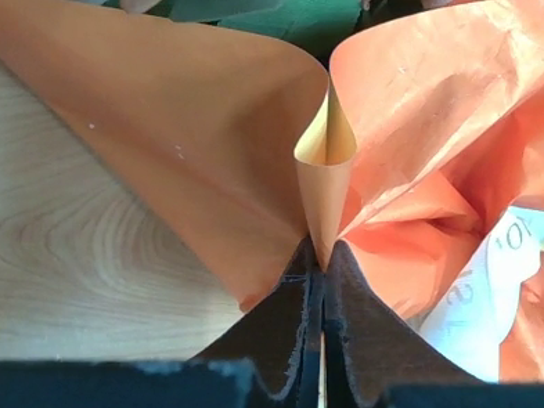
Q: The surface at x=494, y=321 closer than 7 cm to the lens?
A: no
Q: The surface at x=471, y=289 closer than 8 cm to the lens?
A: no
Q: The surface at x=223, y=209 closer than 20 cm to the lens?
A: yes
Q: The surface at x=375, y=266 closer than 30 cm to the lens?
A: yes
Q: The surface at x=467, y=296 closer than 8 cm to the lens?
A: no
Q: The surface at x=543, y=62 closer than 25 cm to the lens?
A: yes
